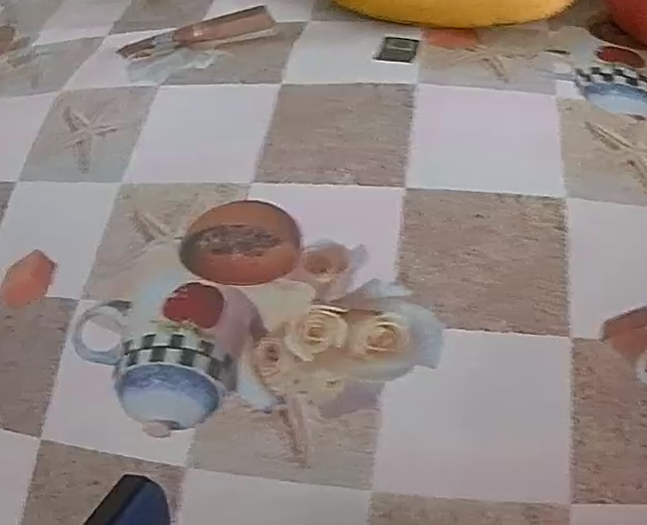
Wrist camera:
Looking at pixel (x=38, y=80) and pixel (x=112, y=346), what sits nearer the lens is pixel (x=112, y=346).
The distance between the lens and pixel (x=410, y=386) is 21.1 centimetres.
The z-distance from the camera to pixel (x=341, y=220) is 25.1 centimetres.
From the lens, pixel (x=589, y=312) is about 21.3 centimetres away.
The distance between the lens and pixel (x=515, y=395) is 20.2 centimetres.
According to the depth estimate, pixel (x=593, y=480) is 18.1 centimetres from the camera.
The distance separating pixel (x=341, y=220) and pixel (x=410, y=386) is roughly 7.6 centimetres.
